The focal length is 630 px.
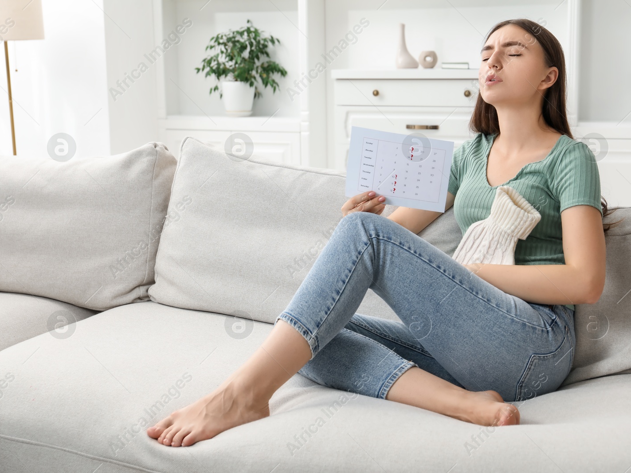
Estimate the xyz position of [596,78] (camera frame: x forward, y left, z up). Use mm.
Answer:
(3227, -1452, 815)

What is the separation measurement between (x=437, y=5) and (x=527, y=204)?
248 cm

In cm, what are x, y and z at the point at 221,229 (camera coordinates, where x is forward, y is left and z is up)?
(160, 24, 2)

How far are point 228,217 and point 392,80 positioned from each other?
182 cm

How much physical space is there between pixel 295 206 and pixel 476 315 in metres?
0.60

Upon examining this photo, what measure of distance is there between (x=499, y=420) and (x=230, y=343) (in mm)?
624

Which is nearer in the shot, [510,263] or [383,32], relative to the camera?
[510,263]

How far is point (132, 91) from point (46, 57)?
1.59 ft

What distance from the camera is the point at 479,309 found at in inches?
43.6

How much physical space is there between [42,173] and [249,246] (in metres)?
0.68

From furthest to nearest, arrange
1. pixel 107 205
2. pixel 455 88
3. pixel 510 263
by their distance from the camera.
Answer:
pixel 455 88 → pixel 107 205 → pixel 510 263

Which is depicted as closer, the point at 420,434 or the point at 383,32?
the point at 420,434

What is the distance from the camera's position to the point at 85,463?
1.14m

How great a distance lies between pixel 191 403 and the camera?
1171mm

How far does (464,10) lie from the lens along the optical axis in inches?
133

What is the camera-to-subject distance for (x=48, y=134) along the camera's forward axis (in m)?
3.54

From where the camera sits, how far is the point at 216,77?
3.77m

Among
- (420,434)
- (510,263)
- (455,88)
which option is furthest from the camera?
(455,88)

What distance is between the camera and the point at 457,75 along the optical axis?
3.04m

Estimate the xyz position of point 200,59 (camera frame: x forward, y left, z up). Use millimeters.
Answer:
(3892, 708, 1091)

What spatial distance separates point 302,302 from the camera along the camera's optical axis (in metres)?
1.12

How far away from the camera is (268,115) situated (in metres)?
3.83

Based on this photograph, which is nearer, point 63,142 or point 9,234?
point 9,234
